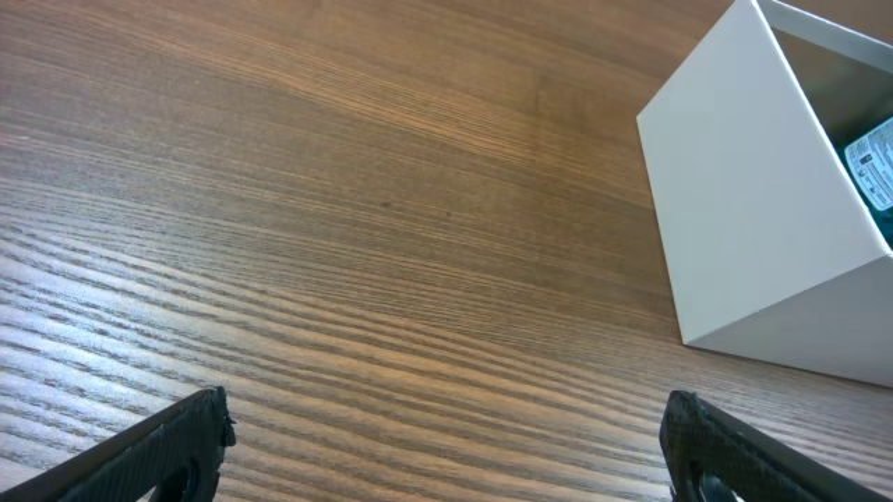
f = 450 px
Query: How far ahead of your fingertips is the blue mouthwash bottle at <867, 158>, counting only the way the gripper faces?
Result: 23.2cm.
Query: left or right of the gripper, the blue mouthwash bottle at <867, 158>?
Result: Right.
